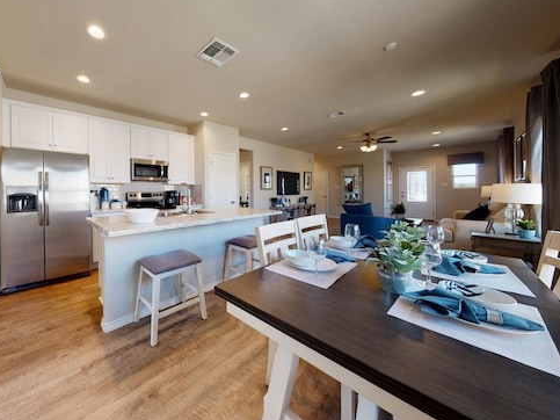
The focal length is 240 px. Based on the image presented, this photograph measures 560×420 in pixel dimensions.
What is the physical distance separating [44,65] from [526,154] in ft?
20.0

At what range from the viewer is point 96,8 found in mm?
1723

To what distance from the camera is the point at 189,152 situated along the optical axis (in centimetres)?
474

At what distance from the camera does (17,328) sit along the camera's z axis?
226cm

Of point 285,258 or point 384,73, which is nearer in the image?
point 285,258

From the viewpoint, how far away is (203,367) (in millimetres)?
1788

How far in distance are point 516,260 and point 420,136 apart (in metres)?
5.51

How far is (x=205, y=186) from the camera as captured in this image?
4739mm

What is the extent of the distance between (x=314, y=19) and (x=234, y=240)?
88.0 inches

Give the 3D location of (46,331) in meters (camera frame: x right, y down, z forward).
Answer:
(-1.93, 0.98, 2.22)

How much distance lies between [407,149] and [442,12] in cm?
687

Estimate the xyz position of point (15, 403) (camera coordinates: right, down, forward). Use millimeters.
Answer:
(-1505, 1083, 1567)

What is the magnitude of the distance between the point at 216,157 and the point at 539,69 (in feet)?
16.0

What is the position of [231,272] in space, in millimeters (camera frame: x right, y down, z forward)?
(-562, 697, 2979)

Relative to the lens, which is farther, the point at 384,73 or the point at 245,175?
the point at 245,175

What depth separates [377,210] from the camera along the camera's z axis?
308 inches

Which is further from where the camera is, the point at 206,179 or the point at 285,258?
the point at 206,179

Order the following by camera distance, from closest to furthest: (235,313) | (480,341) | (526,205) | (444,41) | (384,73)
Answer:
(480,341) < (235,313) < (444,41) < (384,73) < (526,205)

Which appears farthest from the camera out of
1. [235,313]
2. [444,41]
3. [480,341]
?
[444,41]

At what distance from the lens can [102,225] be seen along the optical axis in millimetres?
2111

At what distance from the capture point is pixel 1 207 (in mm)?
2866

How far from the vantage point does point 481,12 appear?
1.70 m

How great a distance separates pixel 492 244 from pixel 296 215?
5039 mm
